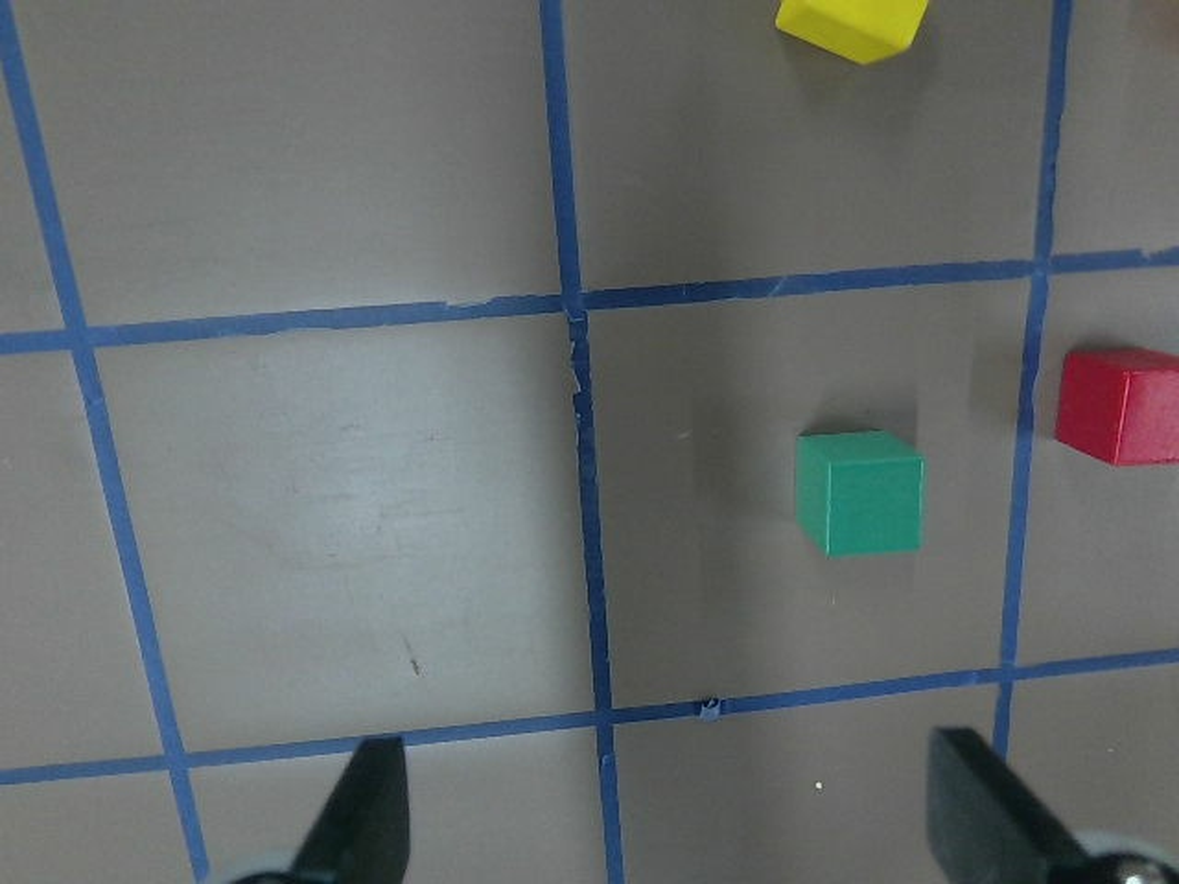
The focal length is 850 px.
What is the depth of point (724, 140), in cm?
41.0
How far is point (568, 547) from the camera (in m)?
0.461
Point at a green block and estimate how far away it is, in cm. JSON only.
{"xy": [857, 479], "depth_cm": 40.9}
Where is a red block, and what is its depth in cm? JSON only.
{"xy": [1119, 395], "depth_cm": 41.3}
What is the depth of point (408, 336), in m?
0.423
